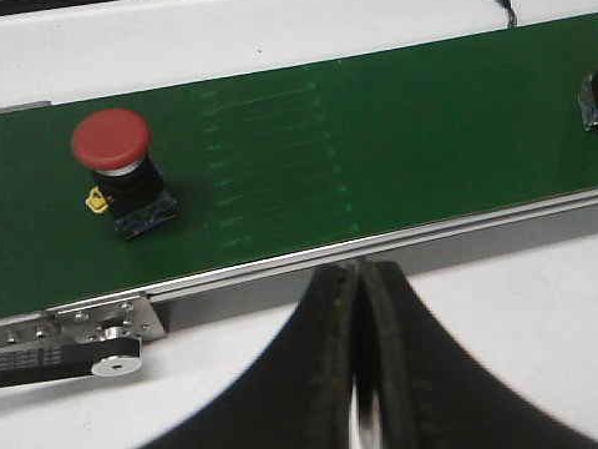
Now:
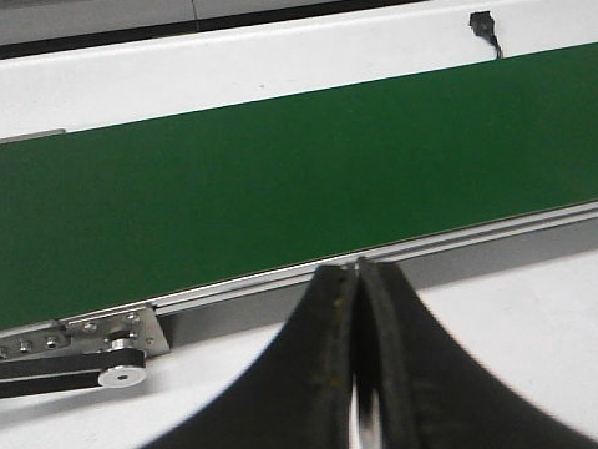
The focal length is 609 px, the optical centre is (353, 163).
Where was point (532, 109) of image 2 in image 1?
[549, 82]
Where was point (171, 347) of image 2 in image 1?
[167, 332]
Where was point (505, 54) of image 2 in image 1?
[518, 18]
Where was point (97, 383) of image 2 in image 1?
[90, 372]
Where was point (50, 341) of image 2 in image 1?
[39, 331]
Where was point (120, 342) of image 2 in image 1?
[113, 330]
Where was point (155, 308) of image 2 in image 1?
[149, 296]
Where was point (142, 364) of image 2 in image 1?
[137, 353]
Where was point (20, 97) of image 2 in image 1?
[3, 60]
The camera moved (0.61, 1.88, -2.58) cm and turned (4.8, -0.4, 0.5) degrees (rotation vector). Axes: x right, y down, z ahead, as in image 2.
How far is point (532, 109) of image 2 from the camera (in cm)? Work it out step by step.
Same point in image 1: (549, 82)
Lens distortion: small
Corrected for the turn = (549, 82) rotated by (-4.8, 0.4, -0.5) degrees = (552, 132)
Disparity in y = 132 - 109 = 23 px
Pixels from centre = 132 - 163 = -31 px
Depth = (focal length * move down - pixels from centre * move ahead) / disparity = (609 * 1.88 - (-31) * (-2.58)) / 23 = (1144.92 - 79.98) / 23 = 1064.94 / 23 = 46.3 cm
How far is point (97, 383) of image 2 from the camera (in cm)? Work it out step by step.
Same point in image 1: (90, 372)
Lens distortion: small
Corrected for the turn = (90, 372) rotated by (-4.8, 0.4, -0.5) degrees = (88, 432)
Disparity in y = 432 - 383 = 49 px
Pixels from centre = 432 - 163 = 269 px
Depth = (focal length * move down - pixels from centre * move ahead) / disparity = (609 * 1.88 - 269 * (-2.58)) / 49 = (1144.92 - (-694.02)) / 49 = 1838.94 / 49 = 37.5 cm
